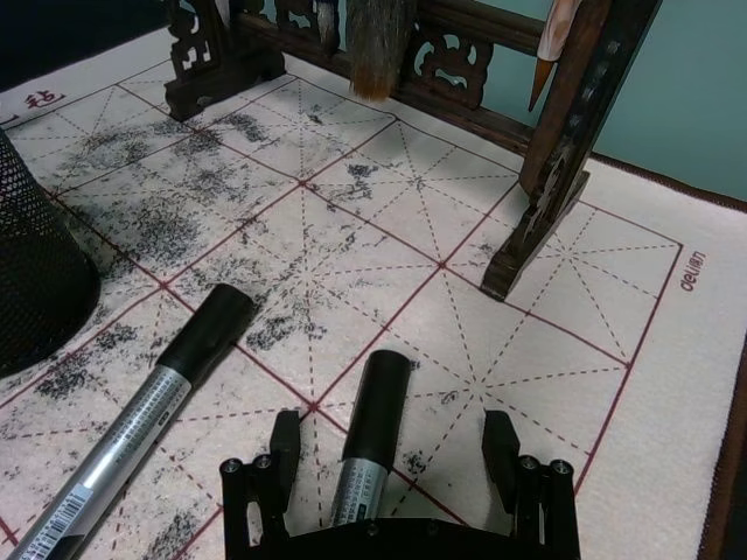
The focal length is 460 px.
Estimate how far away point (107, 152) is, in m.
0.29
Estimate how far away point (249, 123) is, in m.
0.32
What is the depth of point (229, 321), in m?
0.20
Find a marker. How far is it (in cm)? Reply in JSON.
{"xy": [216, 326], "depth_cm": 19.6}
